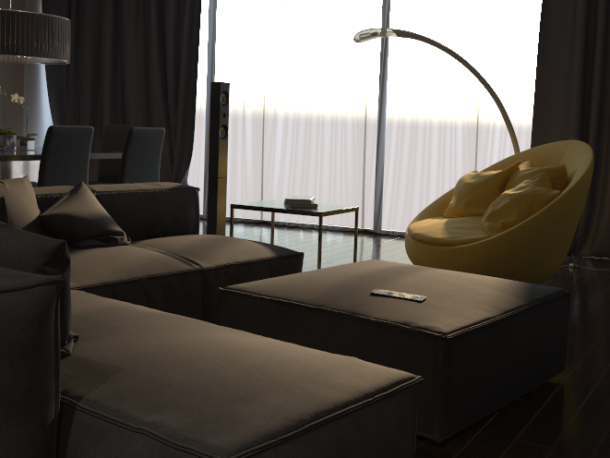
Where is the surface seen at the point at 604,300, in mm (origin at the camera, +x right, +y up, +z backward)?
(1896, -456, -5030)

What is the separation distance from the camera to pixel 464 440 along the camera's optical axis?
274cm

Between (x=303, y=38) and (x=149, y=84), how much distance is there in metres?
1.72

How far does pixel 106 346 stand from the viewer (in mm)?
2245

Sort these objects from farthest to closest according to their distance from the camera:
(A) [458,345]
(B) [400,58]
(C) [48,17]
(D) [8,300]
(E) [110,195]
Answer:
(B) [400,58], (C) [48,17], (E) [110,195], (A) [458,345], (D) [8,300]

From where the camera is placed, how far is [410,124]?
7560mm

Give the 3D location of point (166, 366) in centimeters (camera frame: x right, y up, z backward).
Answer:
(-34, -34, -210)

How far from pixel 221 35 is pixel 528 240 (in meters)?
4.78

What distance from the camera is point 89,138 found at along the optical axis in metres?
5.39

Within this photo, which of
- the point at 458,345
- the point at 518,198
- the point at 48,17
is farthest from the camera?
the point at 48,17

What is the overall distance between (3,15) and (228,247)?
2721mm

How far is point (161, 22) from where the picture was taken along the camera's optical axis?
8417mm

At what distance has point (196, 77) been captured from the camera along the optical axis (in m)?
8.32

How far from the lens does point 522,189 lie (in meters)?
4.87

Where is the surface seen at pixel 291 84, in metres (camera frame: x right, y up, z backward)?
(-0.13, 1.43, -8.01)

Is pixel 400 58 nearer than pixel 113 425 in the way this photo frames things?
No

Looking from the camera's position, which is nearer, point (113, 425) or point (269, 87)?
point (113, 425)

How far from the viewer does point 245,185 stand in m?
8.32

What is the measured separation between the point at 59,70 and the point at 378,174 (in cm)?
384

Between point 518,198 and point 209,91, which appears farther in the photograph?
point 209,91

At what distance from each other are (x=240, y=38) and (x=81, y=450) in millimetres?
6748

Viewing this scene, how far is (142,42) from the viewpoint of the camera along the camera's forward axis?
8.54 metres

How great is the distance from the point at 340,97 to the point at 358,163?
671 millimetres
